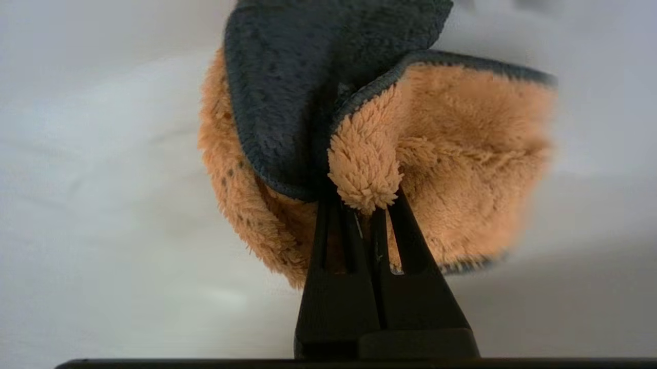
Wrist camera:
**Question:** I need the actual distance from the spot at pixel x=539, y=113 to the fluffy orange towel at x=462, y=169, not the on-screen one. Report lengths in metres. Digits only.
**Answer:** 0.037

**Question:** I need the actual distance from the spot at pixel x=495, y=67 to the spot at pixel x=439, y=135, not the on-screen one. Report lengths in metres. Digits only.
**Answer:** 0.031

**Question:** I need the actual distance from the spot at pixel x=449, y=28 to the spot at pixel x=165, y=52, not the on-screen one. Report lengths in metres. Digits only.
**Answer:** 0.114

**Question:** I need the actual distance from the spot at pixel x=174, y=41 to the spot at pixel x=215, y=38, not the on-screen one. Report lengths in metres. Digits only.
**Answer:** 0.017

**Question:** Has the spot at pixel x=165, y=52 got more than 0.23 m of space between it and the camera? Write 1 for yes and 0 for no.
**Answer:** 0

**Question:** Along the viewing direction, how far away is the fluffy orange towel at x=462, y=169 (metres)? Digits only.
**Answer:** 0.130

